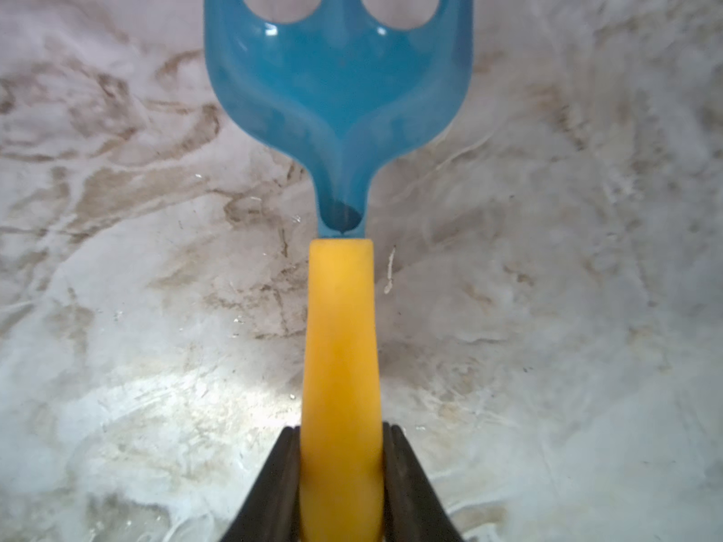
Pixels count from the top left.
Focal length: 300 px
What's the depth of the surface at (141, 438) in this frame?
a) 12.1cm b) 23.7cm
a
Please report the distance between the lens and the surface at (27, 204).
a) 7.0cm b) 10.7cm
b
How far from the surface at (425, 198) is the surface at (27, 204)?
a) 32.5cm b) 15.5cm c) 68.2cm d) 7.4cm
b
what's the real distance the surface at (114, 173) to the surface at (199, 50)
a) 3.3cm b) 5.4cm
b
